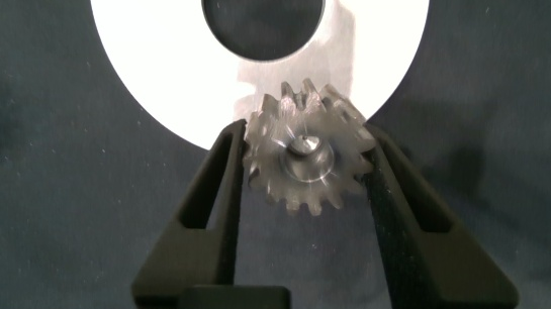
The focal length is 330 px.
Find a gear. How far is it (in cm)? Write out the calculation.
Location: (309, 137)
Edges: (260, 111), (360, 191)
Size in pixels = √((360 - 260)² + (191 - 111)²) = 128 px
Actual size ≈ 4.2 cm
Distance from the camera = focal length × actual size / size in pixels = 330 × 4.2 / 128 = 10.8 cm
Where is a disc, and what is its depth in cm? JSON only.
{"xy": [197, 86], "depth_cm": 14.2}
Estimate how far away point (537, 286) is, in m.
0.188
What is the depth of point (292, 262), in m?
0.175
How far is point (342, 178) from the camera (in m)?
0.107
